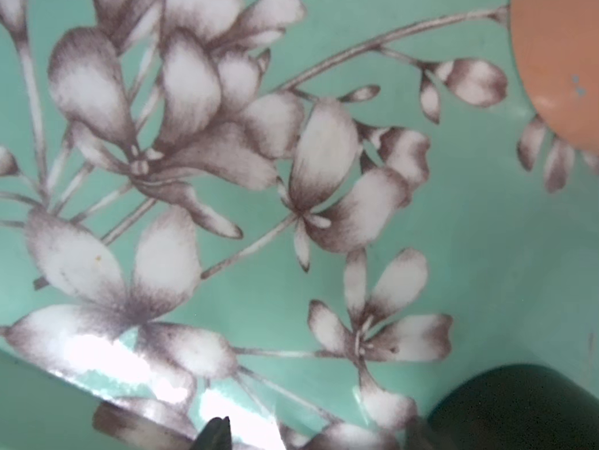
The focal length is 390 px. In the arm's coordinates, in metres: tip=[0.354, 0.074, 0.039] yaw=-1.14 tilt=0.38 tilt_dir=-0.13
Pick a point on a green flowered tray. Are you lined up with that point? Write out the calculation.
Green flowered tray: at (174, 162)
Going straight down, the gripper lands at: (294, 371)
Error right in the picture ≈ -0.033 m
Error up in the picture ≈ 0.062 m
Picture right, in the arm's axes = (cos(yaw), sin(yaw)) = (cos(-1.14), sin(-1.14)) = (0.418, -0.909)
Picture up, in the arm's axes = (-sin(yaw), cos(yaw)) = (0.909, 0.418)
Move = error right * picture right + error up * picture up = -0.033 * (0.418, -0.909) + 0.062 * (0.909, 0.418) = (0.043, 0.056) m
Goal = tip + move = (0.354, 0.074) + (0.043, 0.056) = (0.397, 0.130) m
Distance to move = sqrt(0.043^2 + 0.056^2) = 0.071 m
Lined up (within 0.02 m)? 0.071 >= 0.02, so no
